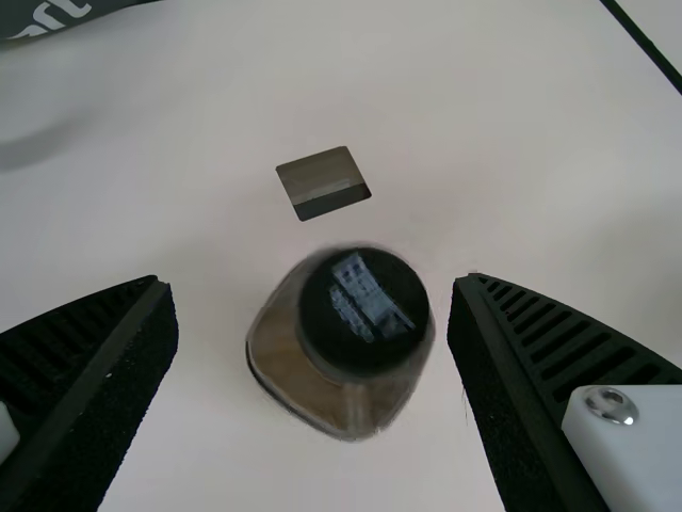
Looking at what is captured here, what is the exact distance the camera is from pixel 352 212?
1.043 ft

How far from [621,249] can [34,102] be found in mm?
480

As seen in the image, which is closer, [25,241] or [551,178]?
[25,241]

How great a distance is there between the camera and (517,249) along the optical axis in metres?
0.325

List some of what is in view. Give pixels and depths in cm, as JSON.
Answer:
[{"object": "cream tabletop", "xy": [512, 140], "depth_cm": 36.5}]

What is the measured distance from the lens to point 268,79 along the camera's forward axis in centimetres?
35.5

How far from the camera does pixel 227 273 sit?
0.288 meters

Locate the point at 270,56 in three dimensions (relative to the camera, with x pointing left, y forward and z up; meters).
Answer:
(0.063, 0.365, 0.171)

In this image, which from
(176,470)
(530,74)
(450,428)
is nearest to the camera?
(176,470)

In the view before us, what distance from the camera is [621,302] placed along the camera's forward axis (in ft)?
1.050

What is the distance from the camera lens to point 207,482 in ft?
0.788

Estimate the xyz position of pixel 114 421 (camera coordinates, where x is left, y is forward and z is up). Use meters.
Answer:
(0.046, 0.083, -0.035)

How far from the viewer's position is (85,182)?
0.980ft

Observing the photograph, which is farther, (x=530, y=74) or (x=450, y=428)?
(x=530, y=74)

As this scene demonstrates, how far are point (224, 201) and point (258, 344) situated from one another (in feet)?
0.582

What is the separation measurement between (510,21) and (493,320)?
0.431 m

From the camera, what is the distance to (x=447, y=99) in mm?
372

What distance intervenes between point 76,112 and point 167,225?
12.3 cm
